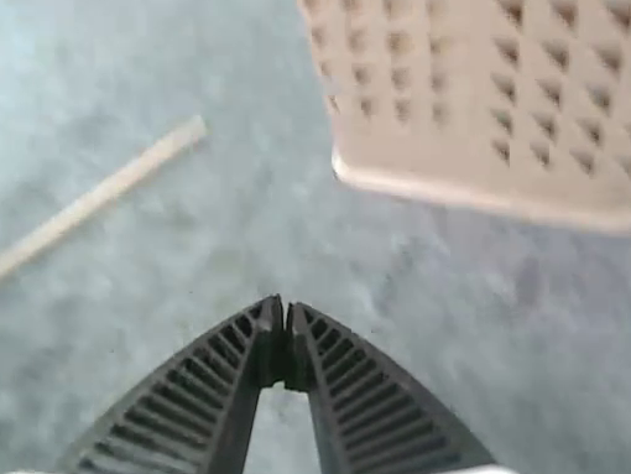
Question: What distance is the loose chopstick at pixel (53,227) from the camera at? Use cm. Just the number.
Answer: 30.7

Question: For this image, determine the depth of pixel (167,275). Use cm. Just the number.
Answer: 26.9

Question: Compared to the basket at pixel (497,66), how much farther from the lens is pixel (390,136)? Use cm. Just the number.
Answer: 4.6

